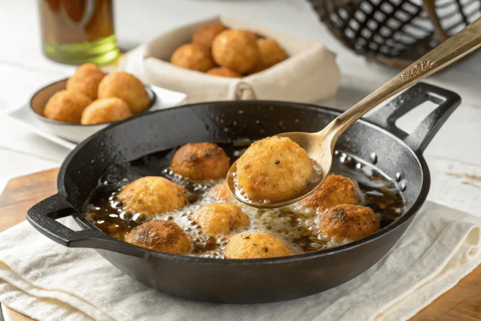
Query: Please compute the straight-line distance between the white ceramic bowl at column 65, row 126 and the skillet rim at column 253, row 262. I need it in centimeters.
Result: 31.0 cm
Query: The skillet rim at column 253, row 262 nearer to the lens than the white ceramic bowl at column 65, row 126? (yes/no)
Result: Yes
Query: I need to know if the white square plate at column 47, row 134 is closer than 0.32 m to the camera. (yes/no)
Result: No
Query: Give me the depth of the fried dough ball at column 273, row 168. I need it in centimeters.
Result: 60.6 cm
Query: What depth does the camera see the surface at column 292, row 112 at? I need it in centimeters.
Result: 72.6 cm
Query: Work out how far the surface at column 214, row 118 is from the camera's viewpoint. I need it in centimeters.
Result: 73.3 cm
